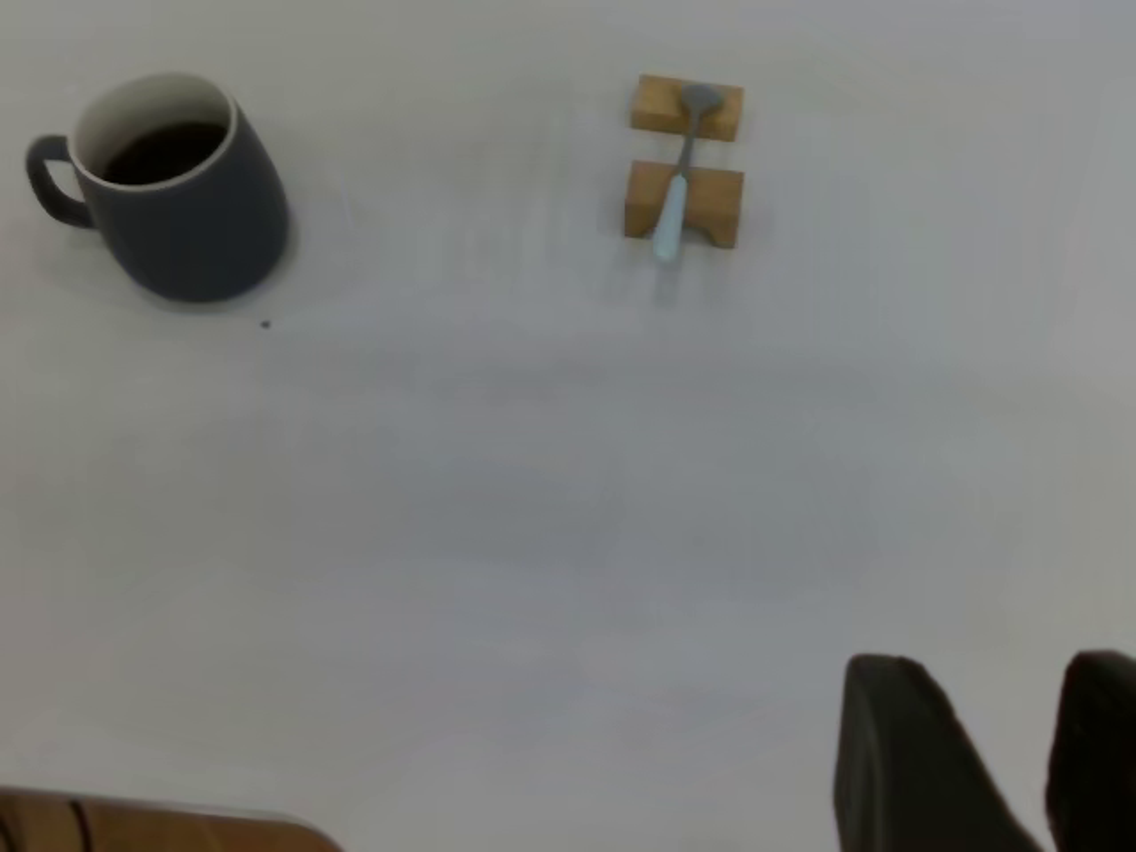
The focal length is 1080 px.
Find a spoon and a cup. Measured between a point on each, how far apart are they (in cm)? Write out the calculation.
Spoon: pixel (673, 213), depth ≈ 56.0 cm
Cup: pixel (189, 206), depth ≈ 51.3 cm
Difference in the image plane ≈ 23.4 cm
Depth difference = 56.0 − 51.3 = 4.7 cm
Total distance = √(difference in the image plane² + depth difference²) = √(23.4² + 4.7²) = 23.9 cm
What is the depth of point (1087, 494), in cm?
50.9
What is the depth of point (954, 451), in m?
0.52
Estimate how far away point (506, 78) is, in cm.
64.2
